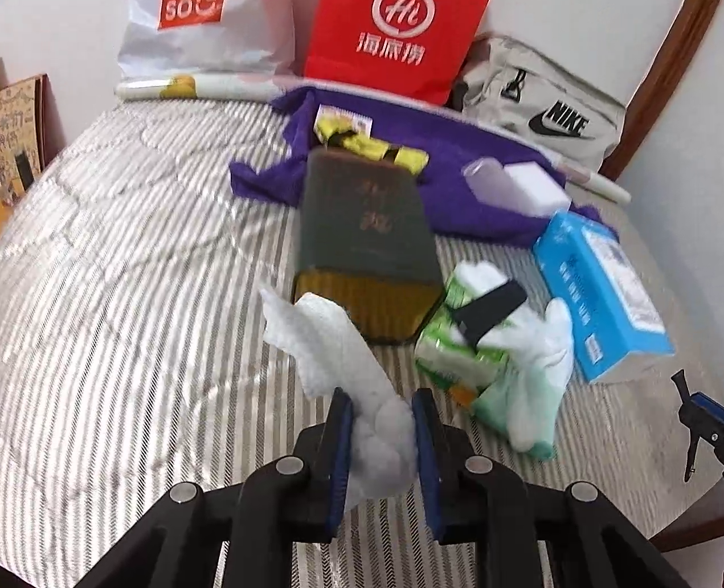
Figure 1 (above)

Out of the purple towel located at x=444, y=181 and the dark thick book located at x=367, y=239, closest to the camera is the dark thick book.
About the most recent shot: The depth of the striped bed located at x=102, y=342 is 0.17 metres.
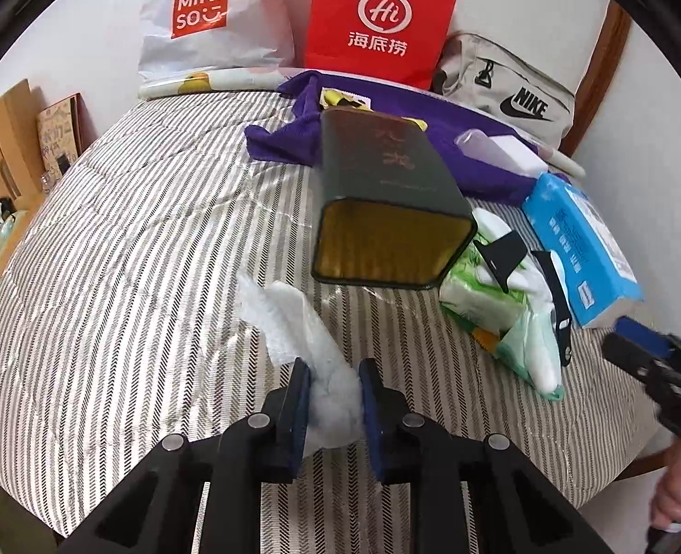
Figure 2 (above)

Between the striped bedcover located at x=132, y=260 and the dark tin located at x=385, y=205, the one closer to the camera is the dark tin.
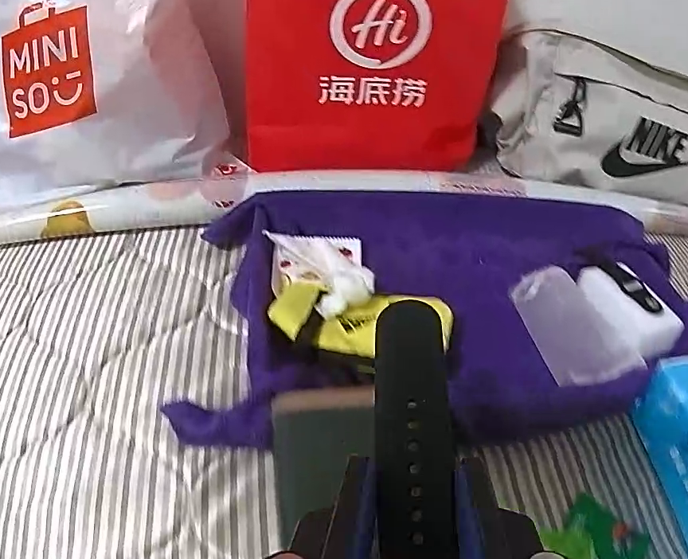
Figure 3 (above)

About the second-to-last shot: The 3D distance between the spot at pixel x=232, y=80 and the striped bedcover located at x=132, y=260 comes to 0.32 metres.
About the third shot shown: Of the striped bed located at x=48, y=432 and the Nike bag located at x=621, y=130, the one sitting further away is the Nike bag.
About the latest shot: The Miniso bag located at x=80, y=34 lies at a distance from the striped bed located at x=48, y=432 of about 0.28 metres.
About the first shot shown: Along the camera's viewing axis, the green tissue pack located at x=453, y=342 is 0.20 metres out.
